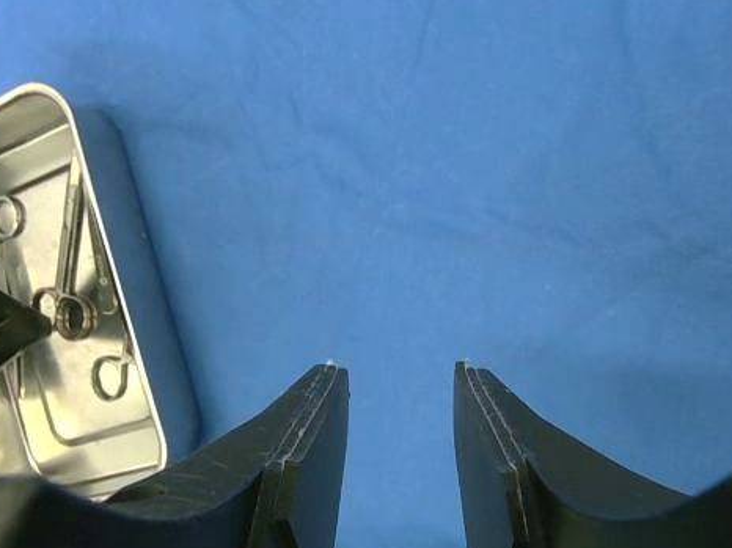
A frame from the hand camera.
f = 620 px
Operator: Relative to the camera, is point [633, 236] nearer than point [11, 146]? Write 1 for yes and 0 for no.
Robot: 1
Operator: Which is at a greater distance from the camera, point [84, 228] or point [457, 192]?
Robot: point [84, 228]
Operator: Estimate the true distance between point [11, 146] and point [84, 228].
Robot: 7.4 cm
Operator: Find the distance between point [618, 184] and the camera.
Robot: 28.5 cm
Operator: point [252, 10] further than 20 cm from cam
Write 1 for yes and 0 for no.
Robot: 1
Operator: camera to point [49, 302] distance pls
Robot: 41.5 cm
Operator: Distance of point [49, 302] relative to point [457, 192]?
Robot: 28.1 cm
